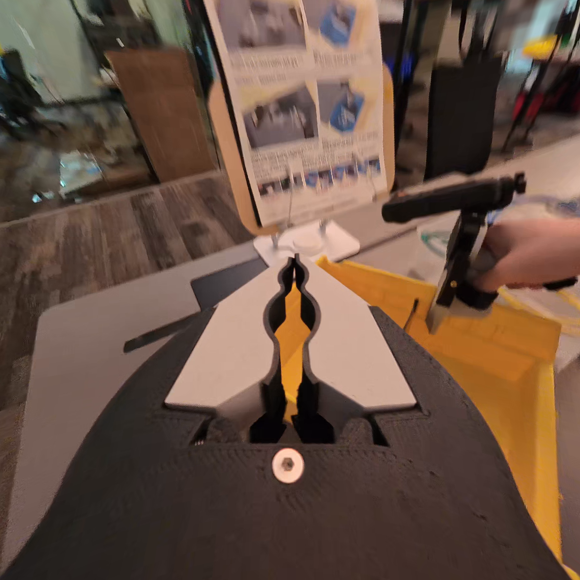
The range from the camera to the bin at column 493, row 358 is 32.7 centimeters.
The range from the camera to the grey table at column 83, row 358 is 44.9 centimeters.
The range from the camera to the instruction board at column 308, row 102 is 41.0 centimeters.
The range from the camera to the spot at column 71, row 155 is 277.5 centimeters.
The range from the camera to the spot at column 384, row 361 is 7.5 centimeters.
The range from the camera to the spot at column 408, row 314 is 36.2 centimeters.
